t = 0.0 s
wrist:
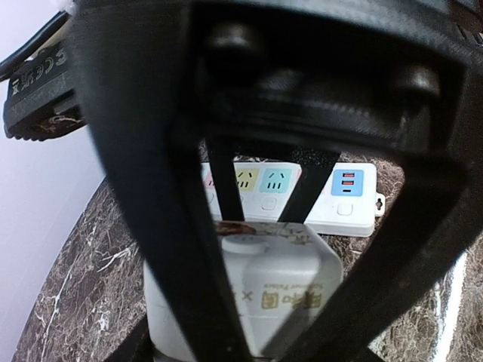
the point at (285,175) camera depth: 29.6 centimetres.
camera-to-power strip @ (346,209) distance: 24.0 centimetres.
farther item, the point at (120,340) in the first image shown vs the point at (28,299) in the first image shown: The point at (28,299) in the first image shown.
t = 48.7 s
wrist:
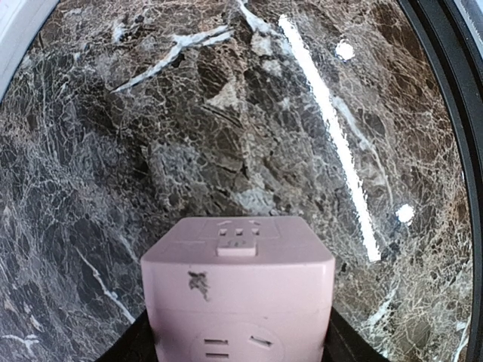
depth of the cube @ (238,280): 6.8 centimetres.
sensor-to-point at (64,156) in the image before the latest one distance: 47.9 centimetres.
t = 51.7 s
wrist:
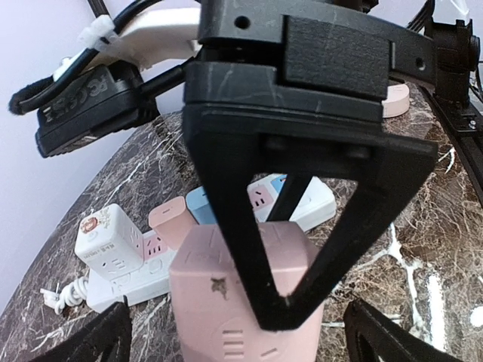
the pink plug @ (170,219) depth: 23.9 centimetres.
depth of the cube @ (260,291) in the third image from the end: 5.9 centimetres.
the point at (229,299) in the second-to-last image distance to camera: 6.9 centimetres.
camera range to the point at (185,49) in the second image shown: 12.3 centimetres.
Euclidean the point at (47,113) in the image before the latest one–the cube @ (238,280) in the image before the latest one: 15.2 centimetres.
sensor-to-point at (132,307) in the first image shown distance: 30.9 centimetres.
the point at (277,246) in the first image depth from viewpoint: 6.9 centimetres.
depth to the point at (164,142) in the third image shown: 55.5 centimetres.
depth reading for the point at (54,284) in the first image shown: 40.7 centimetres.
